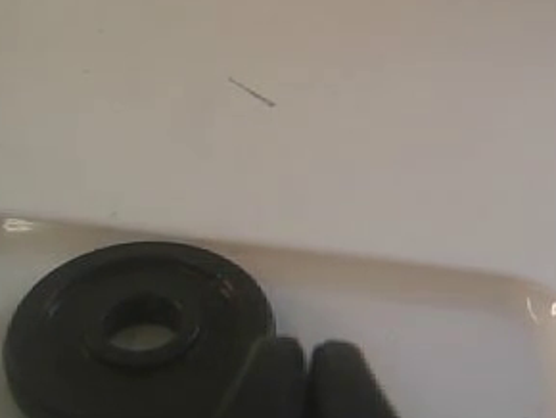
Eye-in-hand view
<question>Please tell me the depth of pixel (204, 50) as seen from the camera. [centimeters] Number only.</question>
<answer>53.7</answer>
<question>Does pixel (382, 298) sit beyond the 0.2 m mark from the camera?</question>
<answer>Yep.</answer>
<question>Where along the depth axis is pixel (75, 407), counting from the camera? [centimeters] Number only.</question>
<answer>32.2</answer>
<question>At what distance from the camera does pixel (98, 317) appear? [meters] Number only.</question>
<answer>0.352</answer>
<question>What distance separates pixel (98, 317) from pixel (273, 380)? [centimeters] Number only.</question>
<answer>26.0</answer>
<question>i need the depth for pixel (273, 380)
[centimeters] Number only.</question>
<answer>10.1</answer>
